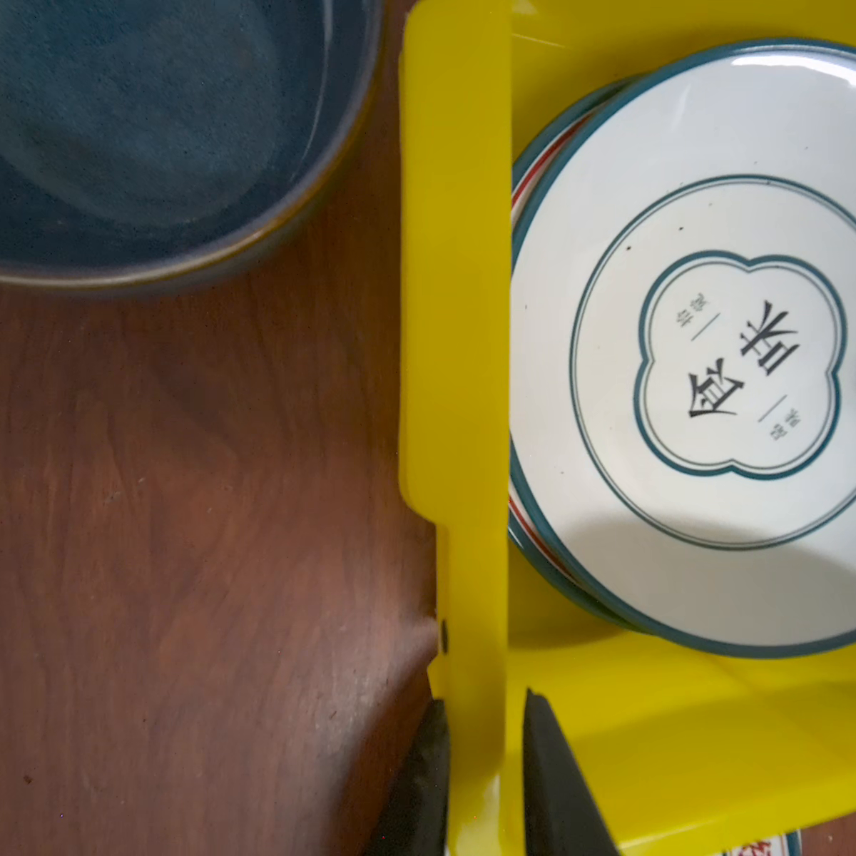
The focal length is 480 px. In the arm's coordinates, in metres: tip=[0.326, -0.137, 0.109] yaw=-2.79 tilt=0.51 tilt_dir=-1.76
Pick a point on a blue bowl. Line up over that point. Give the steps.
Blue bowl: pixel (48, 144)
Spot straight below the gripper: (485, 721)
Offset right in the picture: about -0.111 m
Offset up in the picture: about 0.134 m
Picture right, in the arm's axes = (cos(yaw), sin(yaw)) = (cos(-2.79), sin(-2.79)) = (-0.939, -0.344)
Picture up, in the arm's axes = (-sin(yaw), cos(yaw)) = (0.344, -0.939)
Move = offset right * picture right + offset up * picture up = -0.111 * (-0.939, -0.344) + 0.134 * (0.344, -0.939) = (0.150, -0.088) m
Goal = tip + move = (0.326, -0.137) + (0.150, -0.088) = (0.476, -0.225) m
Length of the move = sqrt(0.150^2 + (-0.088)^2) = 0.174 m
Lined up before the move (within 0.02 m)? 0.174 >= 0.02, so no
